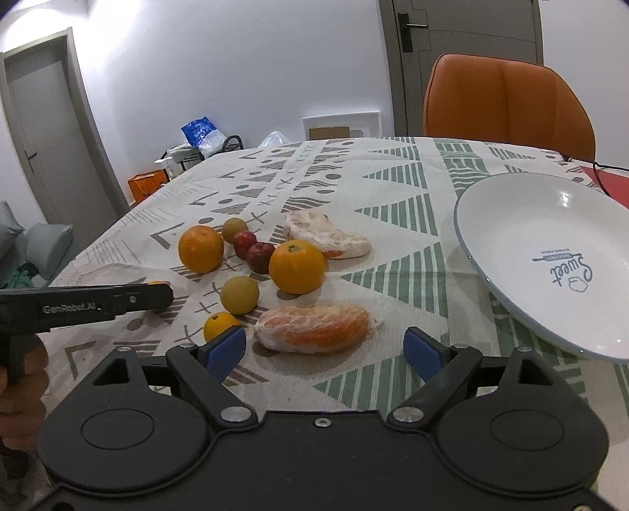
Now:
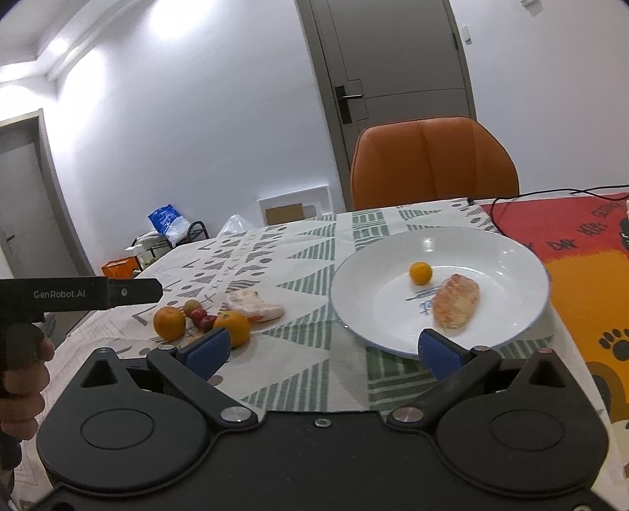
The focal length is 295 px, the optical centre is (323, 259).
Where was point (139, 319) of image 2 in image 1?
[159, 240]
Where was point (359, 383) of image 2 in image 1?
hidden
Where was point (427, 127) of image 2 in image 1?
[507, 67]
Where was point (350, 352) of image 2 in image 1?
[476, 324]
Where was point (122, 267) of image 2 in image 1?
[149, 180]
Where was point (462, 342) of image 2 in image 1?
[602, 333]
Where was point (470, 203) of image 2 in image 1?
[565, 159]
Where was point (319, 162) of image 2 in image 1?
[373, 87]
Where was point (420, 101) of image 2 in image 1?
[488, 44]
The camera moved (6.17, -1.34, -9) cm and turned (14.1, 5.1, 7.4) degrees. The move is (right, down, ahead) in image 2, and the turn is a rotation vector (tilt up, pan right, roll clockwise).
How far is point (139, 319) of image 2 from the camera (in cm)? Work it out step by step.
Same point in image 1: (159, 240)
Lens distortion: too large to triangulate
Estimated depth ≈ 36.3 cm
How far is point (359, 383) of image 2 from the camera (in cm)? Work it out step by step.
Same point in image 1: hidden, so can't triangulate
Estimated depth ≈ 20.8 cm
